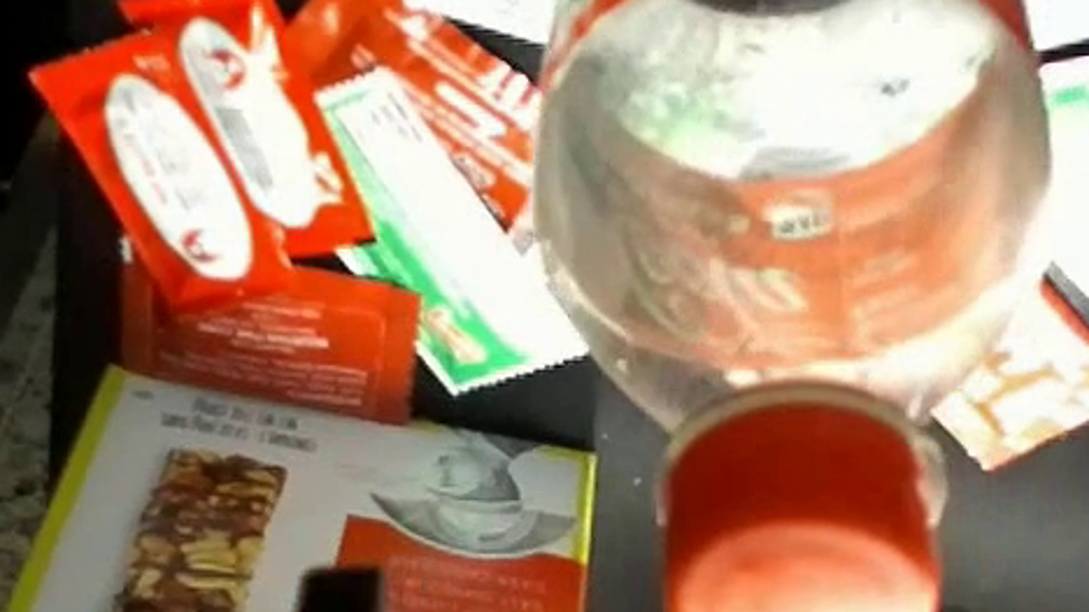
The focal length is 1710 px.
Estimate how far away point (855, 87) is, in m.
0.235
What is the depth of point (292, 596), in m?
0.410
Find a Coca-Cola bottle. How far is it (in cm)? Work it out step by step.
Position in the image: (801, 161)
Opposite edges: (536, 155), (1050, 155)
Apparent span = 1050 - 536 = 514 px
Actual span ≈ 7.4 cm
Distance = focal length · actual span / apparent span = 1710 · 7.4 / 514 = 24.6 cm
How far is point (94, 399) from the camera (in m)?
0.468
